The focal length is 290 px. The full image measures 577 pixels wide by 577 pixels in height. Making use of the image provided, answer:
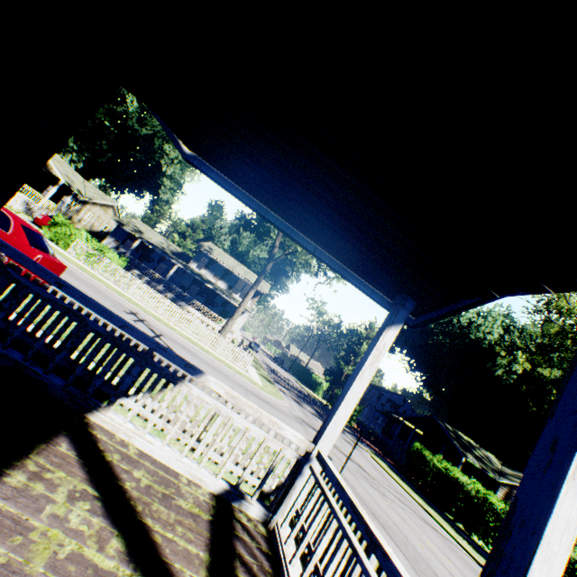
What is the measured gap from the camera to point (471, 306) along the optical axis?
388cm

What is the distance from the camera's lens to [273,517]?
3.53 m

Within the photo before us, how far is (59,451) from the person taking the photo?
8.51 feet

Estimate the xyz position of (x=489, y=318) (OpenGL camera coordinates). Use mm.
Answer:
(39025, -5849, -55875)

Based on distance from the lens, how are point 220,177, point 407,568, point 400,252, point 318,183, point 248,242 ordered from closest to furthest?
point 318,183 < point 400,252 < point 220,177 < point 407,568 < point 248,242

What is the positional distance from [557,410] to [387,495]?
15879 mm

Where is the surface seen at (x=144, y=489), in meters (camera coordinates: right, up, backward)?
(-1.40, -1.96, -2.81)

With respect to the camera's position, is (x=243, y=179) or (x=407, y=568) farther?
(x=407, y=568)

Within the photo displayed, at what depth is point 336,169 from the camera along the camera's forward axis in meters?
2.70

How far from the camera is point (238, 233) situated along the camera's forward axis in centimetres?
6159

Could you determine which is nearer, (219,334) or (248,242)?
(219,334)

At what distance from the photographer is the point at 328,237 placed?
405 cm

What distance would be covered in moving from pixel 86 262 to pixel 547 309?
41.4 metres

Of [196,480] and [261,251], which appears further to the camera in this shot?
[261,251]

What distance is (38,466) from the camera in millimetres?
2316

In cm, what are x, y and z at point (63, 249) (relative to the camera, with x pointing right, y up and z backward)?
(-1548, 270, -1986)

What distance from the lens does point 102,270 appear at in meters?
20.2

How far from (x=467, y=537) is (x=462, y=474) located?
4.24 meters

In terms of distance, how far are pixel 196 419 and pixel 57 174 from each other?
34.9 metres

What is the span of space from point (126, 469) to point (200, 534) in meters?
0.96

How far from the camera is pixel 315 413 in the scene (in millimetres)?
25656

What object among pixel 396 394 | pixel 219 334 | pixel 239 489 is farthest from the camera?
pixel 396 394

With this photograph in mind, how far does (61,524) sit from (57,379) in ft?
5.97
